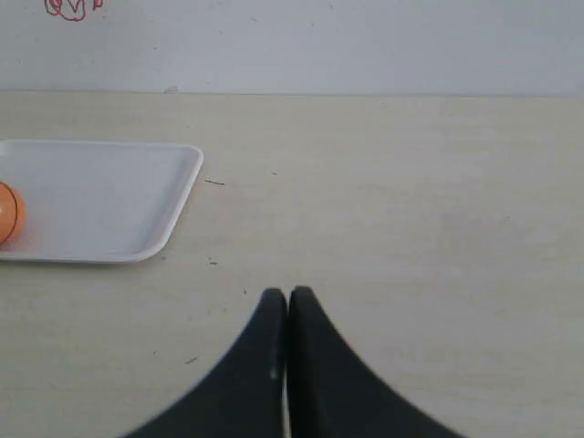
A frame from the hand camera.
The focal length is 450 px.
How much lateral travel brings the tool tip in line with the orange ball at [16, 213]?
About 24.1 centimetres to the left.

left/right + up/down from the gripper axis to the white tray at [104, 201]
It's 18.3 centimetres to the left and 8.7 centimetres down in the gripper's frame.

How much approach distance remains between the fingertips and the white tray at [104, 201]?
Roughly 32.6 centimetres.

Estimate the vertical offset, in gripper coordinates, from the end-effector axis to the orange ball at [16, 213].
You'd move 8.1 centimetres down.

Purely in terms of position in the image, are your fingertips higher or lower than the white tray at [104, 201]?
In the image, the fingertips appear lower than the white tray at [104, 201].

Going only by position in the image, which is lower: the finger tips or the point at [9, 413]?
In the image, the point at [9, 413] appears lower than the finger tips.

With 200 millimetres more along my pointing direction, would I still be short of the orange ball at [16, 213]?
Yep.

